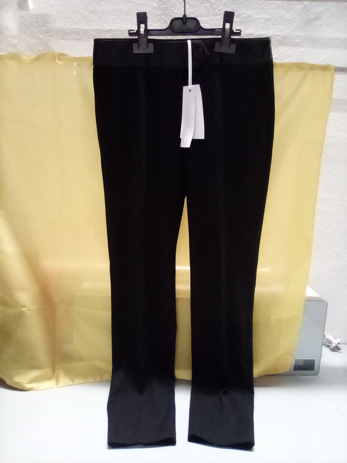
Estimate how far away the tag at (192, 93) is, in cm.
75.4
